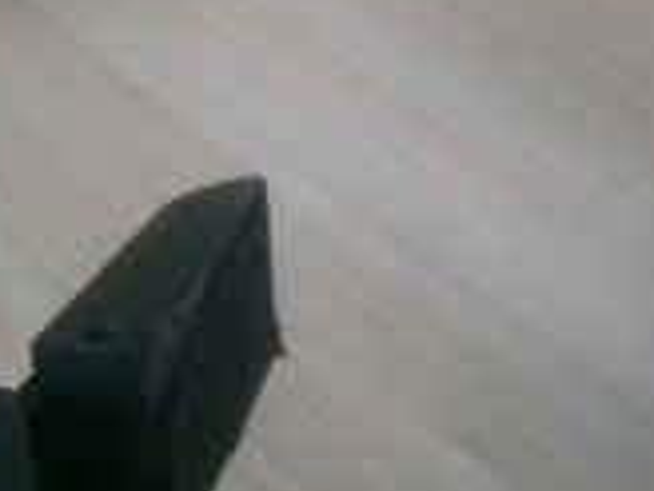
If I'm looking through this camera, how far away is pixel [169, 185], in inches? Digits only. 6.2
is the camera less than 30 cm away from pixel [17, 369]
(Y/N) Y
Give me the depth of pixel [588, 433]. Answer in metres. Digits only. 0.125
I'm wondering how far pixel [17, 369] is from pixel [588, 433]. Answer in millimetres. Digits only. 91
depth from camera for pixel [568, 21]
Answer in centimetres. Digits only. 15.3
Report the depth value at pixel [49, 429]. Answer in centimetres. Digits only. 6.9
